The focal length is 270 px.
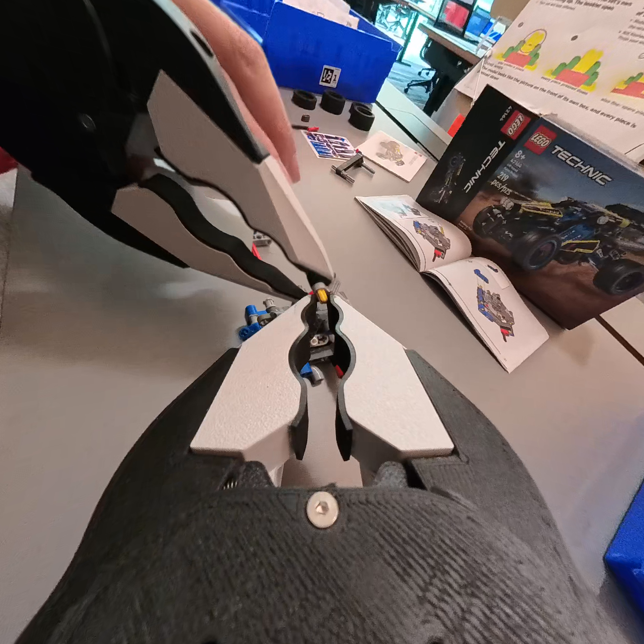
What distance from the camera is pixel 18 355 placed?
0.485ft

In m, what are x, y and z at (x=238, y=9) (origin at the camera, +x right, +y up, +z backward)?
(-0.159, 0.598, -0.518)

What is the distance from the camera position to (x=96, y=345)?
0.16 m

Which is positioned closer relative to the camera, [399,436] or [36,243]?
[399,436]

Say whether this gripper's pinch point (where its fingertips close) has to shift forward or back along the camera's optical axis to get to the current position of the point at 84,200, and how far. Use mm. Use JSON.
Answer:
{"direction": "back", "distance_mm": 29}

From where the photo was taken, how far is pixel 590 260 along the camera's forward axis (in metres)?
0.28

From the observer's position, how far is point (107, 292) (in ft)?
0.60

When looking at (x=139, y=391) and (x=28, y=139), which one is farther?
(x=139, y=391)

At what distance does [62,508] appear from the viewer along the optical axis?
121 millimetres

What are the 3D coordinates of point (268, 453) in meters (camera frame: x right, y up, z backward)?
(-0.013, -0.033, -0.068)

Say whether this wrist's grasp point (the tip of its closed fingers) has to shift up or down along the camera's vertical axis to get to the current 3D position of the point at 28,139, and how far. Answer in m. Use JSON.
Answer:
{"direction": "up", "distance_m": 0.058}

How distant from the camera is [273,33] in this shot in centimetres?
42.4

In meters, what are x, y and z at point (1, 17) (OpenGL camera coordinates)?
(-0.099, 0.095, -0.084)

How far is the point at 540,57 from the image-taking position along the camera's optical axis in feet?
1.22

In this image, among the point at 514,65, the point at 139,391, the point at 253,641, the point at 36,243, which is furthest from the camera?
the point at 514,65

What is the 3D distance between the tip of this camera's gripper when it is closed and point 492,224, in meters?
0.29

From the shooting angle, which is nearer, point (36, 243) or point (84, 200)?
point (84, 200)

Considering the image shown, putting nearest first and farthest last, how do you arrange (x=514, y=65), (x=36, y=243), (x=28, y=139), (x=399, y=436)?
1. (x=399, y=436)
2. (x=28, y=139)
3. (x=36, y=243)
4. (x=514, y=65)

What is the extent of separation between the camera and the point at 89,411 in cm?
14.4

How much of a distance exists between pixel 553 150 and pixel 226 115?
1.085ft

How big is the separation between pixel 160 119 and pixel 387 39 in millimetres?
684

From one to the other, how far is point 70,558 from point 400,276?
0.983ft

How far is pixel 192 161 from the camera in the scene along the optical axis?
0.353 feet

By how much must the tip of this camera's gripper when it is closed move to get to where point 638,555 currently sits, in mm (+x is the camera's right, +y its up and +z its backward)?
(196, -159, -14)

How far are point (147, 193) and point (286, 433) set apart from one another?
11.9 centimetres

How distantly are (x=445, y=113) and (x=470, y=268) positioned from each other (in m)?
2.71

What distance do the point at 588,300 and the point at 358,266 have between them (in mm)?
258
